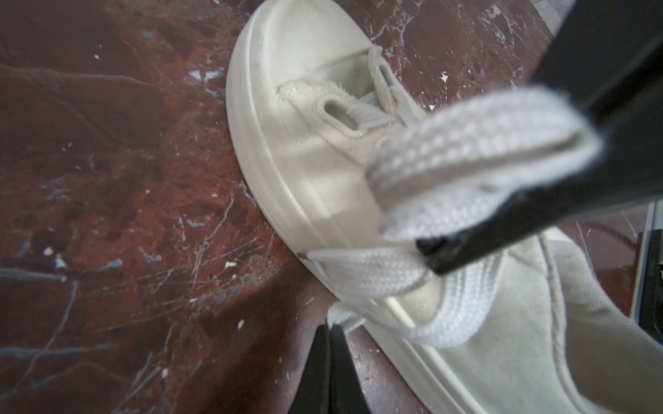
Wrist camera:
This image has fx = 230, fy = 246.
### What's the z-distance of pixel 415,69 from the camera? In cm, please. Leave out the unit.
22.3

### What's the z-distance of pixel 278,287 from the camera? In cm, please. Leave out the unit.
11.8

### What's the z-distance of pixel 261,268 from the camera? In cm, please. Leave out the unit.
11.8

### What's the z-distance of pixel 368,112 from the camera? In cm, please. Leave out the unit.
10.0

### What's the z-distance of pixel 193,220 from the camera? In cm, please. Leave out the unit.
11.2

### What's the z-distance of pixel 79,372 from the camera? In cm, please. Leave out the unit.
8.4

